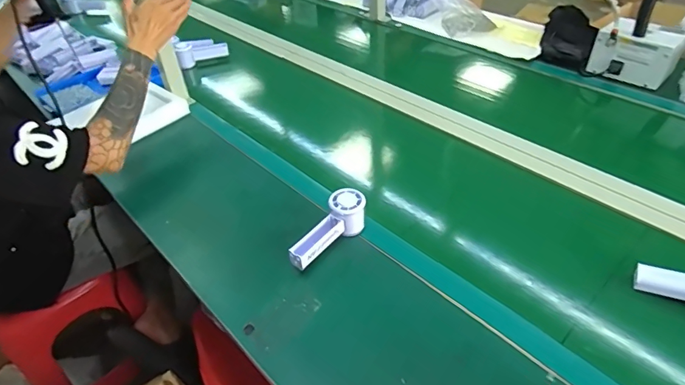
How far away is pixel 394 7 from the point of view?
5.180ft

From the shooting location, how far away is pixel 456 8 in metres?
1.453

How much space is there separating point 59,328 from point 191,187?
541mm

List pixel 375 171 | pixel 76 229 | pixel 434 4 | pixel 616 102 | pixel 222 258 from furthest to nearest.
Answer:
1. pixel 375 171
2. pixel 434 4
3. pixel 616 102
4. pixel 76 229
5. pixel 222 258

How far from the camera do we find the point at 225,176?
91.9 centimetres

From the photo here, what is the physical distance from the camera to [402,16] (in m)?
1.534

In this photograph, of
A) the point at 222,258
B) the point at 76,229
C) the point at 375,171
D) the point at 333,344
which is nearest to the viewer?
the point at 333,344

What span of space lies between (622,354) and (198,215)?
69.9 centimetres

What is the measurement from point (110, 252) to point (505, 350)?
891mm

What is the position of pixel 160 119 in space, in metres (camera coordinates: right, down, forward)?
(-0.430, -0.173, 1.056)

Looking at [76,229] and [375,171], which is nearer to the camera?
[76,229]

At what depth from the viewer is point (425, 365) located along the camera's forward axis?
2.029 ft

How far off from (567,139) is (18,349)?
1496mm

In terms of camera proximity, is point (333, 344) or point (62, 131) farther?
point (62, 131)

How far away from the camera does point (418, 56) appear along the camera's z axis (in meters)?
1.965

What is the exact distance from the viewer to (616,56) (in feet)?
3.553

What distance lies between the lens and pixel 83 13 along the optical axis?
5.852 feet

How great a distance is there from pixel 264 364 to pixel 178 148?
58.0 cm

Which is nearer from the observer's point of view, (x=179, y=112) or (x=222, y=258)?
(x=222, y=258)

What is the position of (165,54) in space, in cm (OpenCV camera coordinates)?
(-44.4, -34.4, 111.7)

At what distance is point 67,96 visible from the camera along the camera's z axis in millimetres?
1177

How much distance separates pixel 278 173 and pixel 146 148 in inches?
12.25

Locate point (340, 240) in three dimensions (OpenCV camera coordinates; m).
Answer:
(-0.004, 0.079, 0.735)
